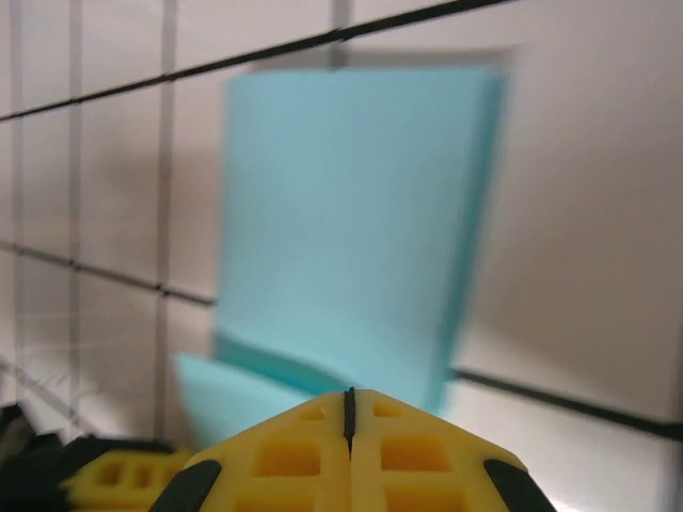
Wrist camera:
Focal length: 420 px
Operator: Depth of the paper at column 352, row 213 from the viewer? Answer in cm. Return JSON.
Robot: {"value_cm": 13.6}
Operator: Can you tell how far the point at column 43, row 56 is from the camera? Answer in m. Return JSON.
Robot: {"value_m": 0.280}
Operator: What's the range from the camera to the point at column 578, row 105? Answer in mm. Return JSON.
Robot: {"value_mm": 97}
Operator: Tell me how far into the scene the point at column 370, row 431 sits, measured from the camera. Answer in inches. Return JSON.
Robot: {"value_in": 2.8}
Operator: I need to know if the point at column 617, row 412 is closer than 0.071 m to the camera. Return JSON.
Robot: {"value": false}
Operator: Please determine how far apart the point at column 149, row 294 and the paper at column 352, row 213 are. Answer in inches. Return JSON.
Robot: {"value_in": 5.1}
